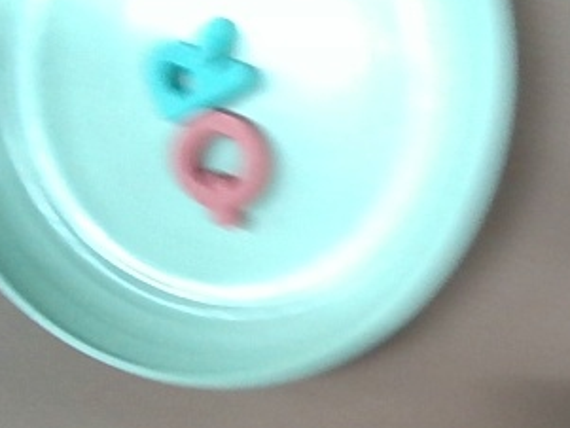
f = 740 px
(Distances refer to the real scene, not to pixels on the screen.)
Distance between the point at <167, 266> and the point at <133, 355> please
Approximately 3.3cm.
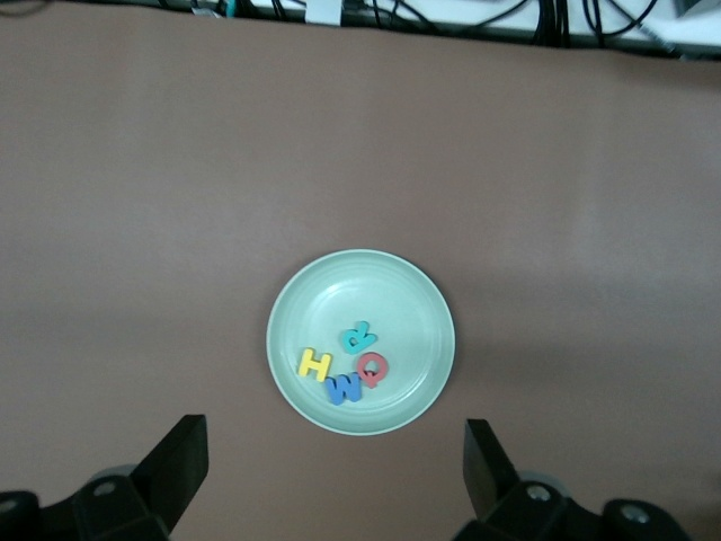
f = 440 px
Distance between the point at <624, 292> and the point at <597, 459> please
Approximately 19.1cm.
